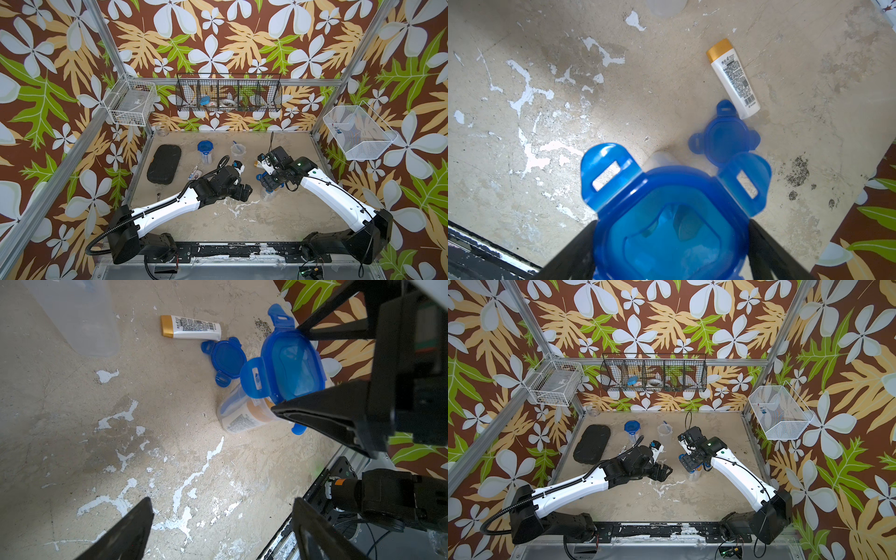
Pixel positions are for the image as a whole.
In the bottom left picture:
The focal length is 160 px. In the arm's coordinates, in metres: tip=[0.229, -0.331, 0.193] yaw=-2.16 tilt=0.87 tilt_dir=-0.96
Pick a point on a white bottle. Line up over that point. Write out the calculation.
White bottle: at (244, 421)
Where the gripper would land: (178, 487)
Offset right in the image ~ 0.078 m
Offset up in the image ~ 0.091 m
Image right, in the arm's axes = (cos(yaw), sin(yaw)) = (cos(-2.16), sin(-2.16)) = (-0.556, -0.831)
Image up, in the arm's axes = (-sin(yaw), cos(yaw)) = (0.831, -0.556)
Move = offset right * image right + offset up * image up = 0.078 * (-0.556, -0.831) + 0.091 * (0.831, -0.556) = (0.032, -0.115) m
Target = tip + move = (0.229, -0.331) + (0.032, -0.115) = (0.261, -0.446) m
Distance to move = sqrt(0.032**2 + (-0.115)**2) = 0.119 m
Lined up to begin with (within 0.02 m)? 0.119 >= 0.02, so no
